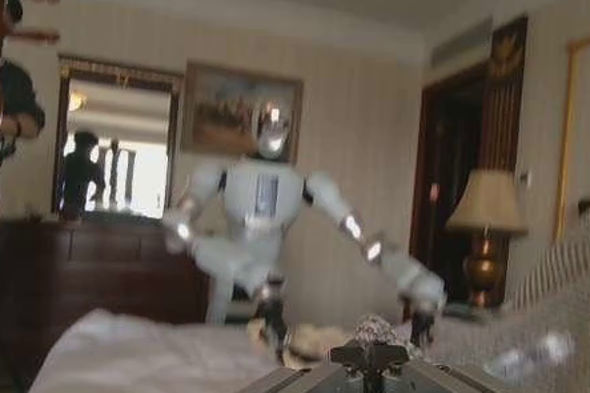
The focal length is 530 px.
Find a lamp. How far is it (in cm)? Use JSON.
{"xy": [488, 208], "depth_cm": 271.6}
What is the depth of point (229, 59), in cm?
360.3
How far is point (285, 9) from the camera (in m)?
3.721
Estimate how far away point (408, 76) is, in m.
4.079
